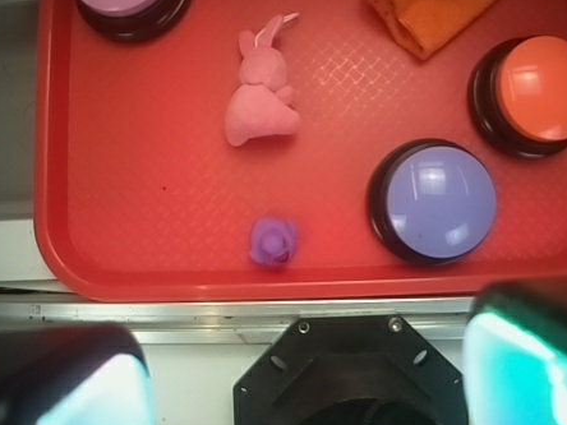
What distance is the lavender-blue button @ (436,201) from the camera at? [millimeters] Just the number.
250

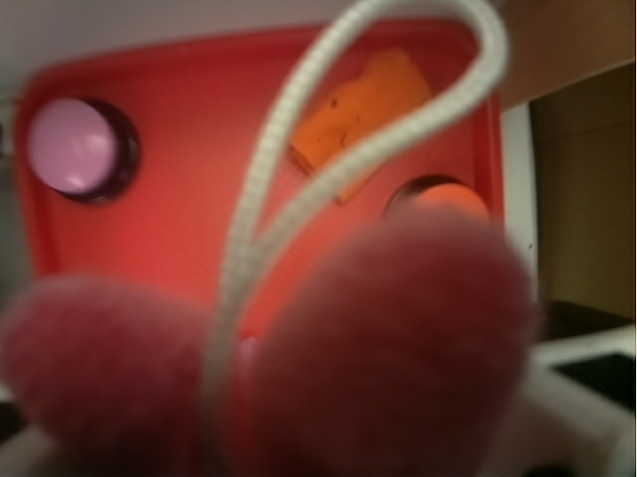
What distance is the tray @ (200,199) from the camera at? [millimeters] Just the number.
263

